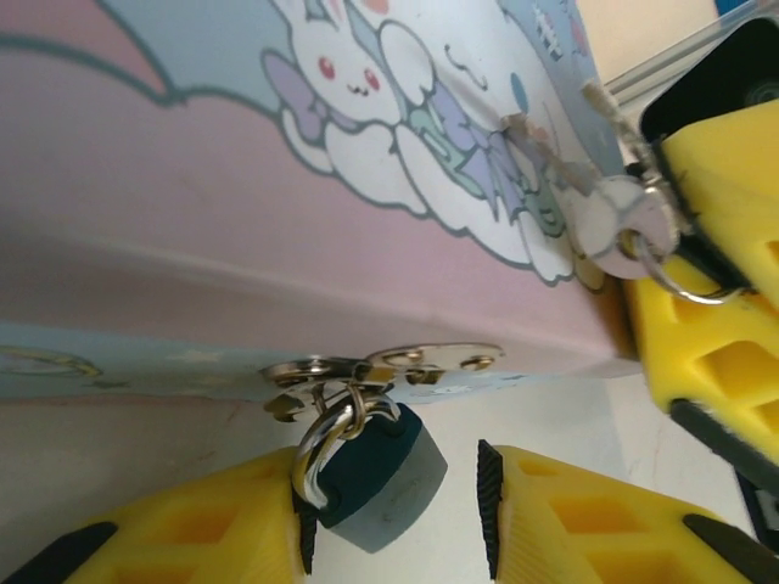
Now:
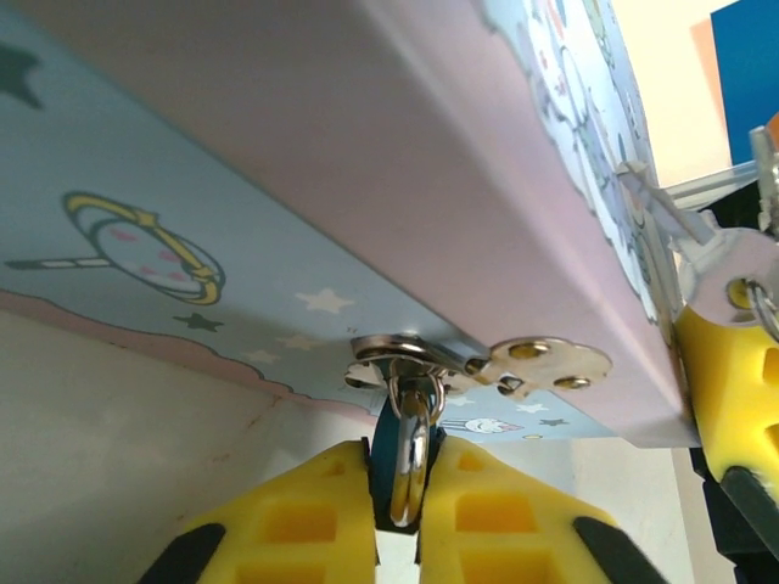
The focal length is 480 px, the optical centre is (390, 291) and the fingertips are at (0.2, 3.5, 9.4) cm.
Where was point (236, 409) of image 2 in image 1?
[210, 418]
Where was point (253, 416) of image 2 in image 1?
[228, 416]
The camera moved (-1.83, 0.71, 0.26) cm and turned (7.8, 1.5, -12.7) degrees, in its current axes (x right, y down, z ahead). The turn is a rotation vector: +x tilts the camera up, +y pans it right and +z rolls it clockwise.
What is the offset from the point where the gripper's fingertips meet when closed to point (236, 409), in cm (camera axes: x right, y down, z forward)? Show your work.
Same point in image 1: (210, 418)
Lens distortion: small
With the camera's turn undone = (210, 418) rotated by (-7.8, -1.5, 12.7) degrees = (156, 445)
Shift in x = 156 - 236 = -80 px
Pixels from centre = 156 - 390 = -234 px
Depth = (focal length * move right - pixels from centre * move ahead) / shift = (480 * (-1.83) - (-234) * 0.26) / (-80) = (-878.4 - (-60.84)) / (-80) = -817.56 / (-80) = 10.2 cm
Right of the camera = (x - centre x) * depth / focal length = (236 - 390) * 10.2 / 480 = -3.3 cm
Down from the camera = (y - centre y) * depth / focal length = (409 - 291) * 10.2 / 480 = 2.5 cm
From the fingertips = (right, down, depth) - fingertips = (-3.3, 2.5, 10.2) - (0.2, 3.5, 9.4) = (-3.5, -1.0, 0.8) cm
Between the fingers? maybe
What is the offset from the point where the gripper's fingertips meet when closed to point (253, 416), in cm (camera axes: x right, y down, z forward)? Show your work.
Same point in image 1: (228, 416)
Lens distortion: small
With the camera's turn undone = (228, 416) rotated by (-7.8, -1.5, 12.7) degrees = (175, 447)
Shift in x = 175 - 253 = -78 px
Pixels from centre = 175 - 390 = -215 px
Depth = (focal length * move right - pixels from centre * move ahead) / shift = (480 * (-1.83) - (-215) * 0.26) / (-78) = (-878.4 - (-55.9)) / (-78) = -822.5 / (-78) = 10.5 cm
Right of the camera = (x - centre x) * depth / focal length = (253 - 390) * 10.5 / 480 = -3.0 cm
Down from the camera = (y - centre y) * depth / focal length = (416 - 291) * 10.5 / 480 = 2.7 cm
From the fingertips = (right, down, depth) - fingertips = (-3.0, 2.7, 10.5) - (0.2, 3.5, 9.4) = (-3.2, -0.8, 1.1) cm
Between the fingers? maybe
